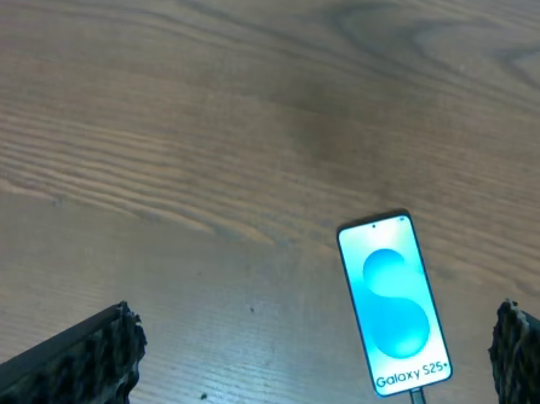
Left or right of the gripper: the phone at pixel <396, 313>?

right

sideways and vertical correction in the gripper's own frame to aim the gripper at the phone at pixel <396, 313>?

right 0.071 m / down 0.190 m

